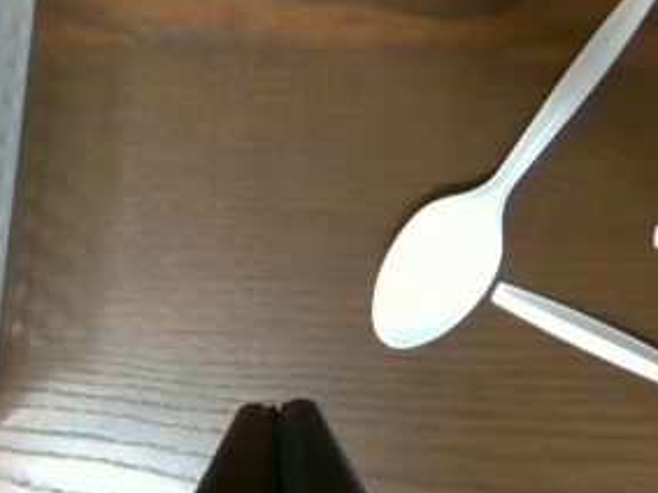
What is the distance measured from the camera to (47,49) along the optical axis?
27.6 centimetres

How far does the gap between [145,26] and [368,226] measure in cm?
11.4

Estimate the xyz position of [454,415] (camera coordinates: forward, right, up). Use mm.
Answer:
(292, 46, -62)

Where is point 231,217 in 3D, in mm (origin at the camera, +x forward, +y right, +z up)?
(283, -37, 11)

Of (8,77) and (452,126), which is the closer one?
(8,77)

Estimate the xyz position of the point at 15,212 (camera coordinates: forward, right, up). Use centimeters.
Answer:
(27.9, -12.0, 1.3)

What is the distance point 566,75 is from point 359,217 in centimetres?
9.3

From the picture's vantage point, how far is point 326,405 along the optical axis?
0.289 metres

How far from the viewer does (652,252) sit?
0.953ft

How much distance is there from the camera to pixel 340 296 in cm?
28.7

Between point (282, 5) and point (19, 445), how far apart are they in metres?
0.195

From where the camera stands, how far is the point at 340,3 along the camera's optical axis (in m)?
0.279

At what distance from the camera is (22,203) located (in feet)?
0.917

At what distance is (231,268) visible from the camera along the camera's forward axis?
0.285 metres

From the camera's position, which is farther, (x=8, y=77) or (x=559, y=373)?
(x=559, y=373)

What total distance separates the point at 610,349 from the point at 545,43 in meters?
0.116

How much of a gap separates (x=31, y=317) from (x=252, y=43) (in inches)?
5.29

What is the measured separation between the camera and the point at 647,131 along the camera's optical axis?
287 mm

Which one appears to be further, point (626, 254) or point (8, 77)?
point (626, 254)

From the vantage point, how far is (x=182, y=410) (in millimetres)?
287

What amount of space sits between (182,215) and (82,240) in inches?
1.56
